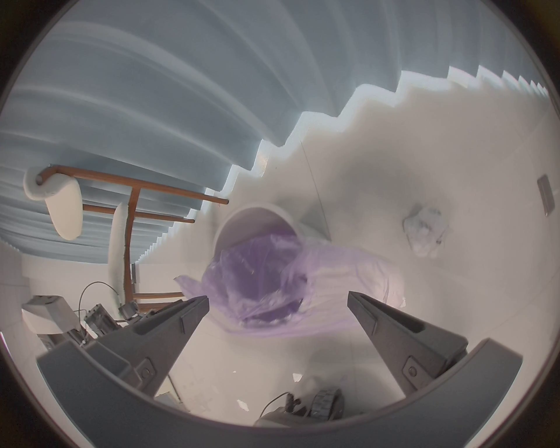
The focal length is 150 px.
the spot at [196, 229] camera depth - 81.3cm
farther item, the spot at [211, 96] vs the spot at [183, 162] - the spot at [183, 162]
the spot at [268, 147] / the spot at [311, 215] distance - 34.5cm
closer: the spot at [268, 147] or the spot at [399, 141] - the spot at [399, 141]
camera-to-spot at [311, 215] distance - 44.5cm
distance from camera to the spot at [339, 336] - 34.8cm
